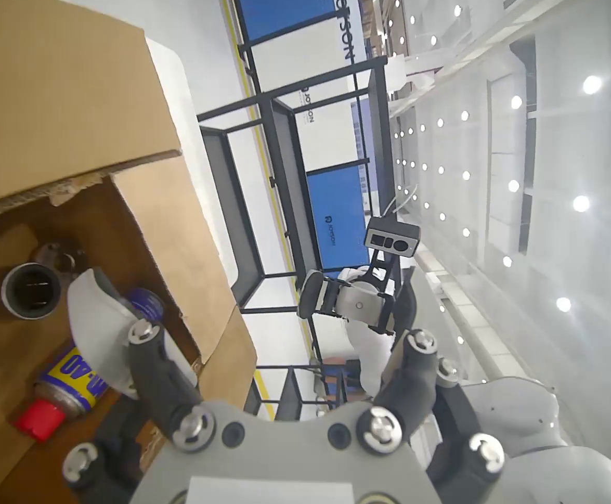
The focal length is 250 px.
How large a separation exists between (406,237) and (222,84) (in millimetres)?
2535

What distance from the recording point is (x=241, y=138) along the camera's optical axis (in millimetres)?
2602

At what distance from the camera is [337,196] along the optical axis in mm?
3014

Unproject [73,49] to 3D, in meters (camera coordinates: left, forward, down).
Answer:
(0.169, 0.157, -0.150)

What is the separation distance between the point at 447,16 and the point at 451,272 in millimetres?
4709

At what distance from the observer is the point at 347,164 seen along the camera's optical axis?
286.2cm

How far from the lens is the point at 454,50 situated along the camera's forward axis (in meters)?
4.066

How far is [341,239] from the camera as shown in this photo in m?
3.222

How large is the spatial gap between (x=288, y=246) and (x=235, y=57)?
222.7cm

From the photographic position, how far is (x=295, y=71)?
2.604 m

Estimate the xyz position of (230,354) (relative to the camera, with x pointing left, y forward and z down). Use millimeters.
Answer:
(107, 344, 148)

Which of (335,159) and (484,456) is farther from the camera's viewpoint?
(335,159)

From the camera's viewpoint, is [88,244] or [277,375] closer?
[88,244]

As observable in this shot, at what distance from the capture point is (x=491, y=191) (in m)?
4.768

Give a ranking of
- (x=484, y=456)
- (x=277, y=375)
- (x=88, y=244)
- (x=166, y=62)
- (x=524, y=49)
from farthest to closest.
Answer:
(x=524, y=49) > (x=277, y=375) > (x=166, y=62) > (x=88, y=244) > (x=484, y=456)

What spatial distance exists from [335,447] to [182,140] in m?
0.643

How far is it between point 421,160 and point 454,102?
1.222 meters

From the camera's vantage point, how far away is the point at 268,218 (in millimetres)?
2998

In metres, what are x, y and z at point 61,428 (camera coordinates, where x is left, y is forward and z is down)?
(0.265, 0.225, 0.192)

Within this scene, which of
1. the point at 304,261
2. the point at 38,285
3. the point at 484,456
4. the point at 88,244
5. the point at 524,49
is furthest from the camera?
the point at 524,49

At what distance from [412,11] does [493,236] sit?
13.974 ft

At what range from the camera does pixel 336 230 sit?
3.177 m

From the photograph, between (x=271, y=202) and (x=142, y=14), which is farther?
(x=271, y=202)
